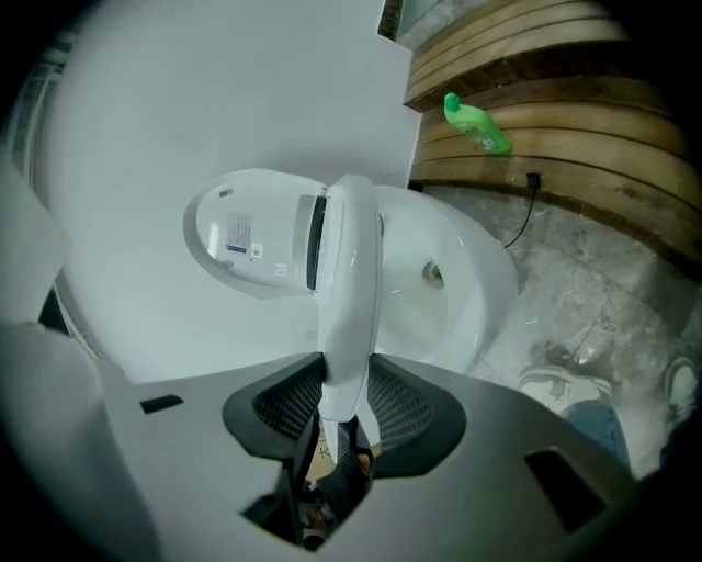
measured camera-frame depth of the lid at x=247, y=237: 52.9 centimetres
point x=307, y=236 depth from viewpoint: 53.9 centimetres
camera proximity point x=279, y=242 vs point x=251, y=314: point x=279, y=242
